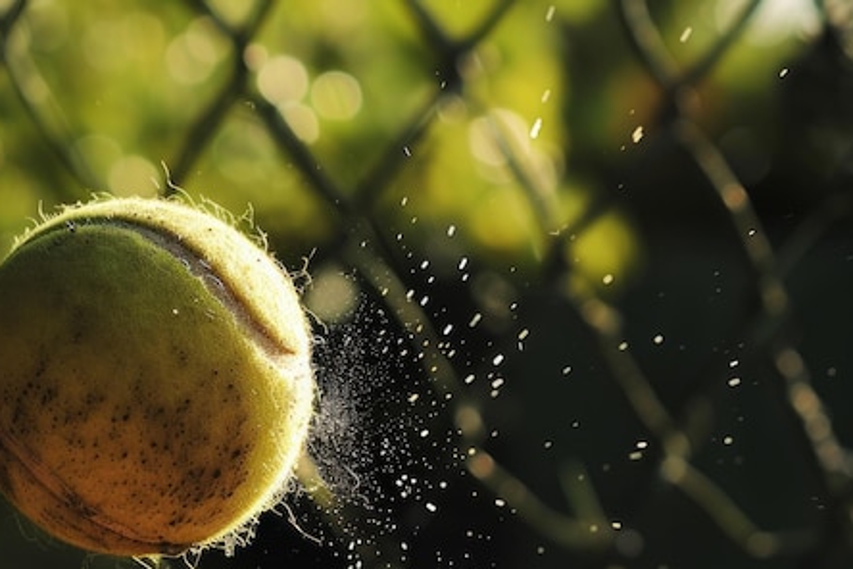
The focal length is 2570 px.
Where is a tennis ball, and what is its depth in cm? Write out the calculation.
Location: (139, 375)
Edges: (27, 233), (250, 518)
Size in the image = sqrt((250 - 27)^2 + (518 - 233)^2) = 362 px
Real size: about 6.6 cm
Distance = focal length * real size / size in the image = 2570 * 6.6 / 362 = 46.9 cm
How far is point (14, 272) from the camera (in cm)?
46.9
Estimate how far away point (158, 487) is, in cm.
46.7
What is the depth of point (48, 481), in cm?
47.8
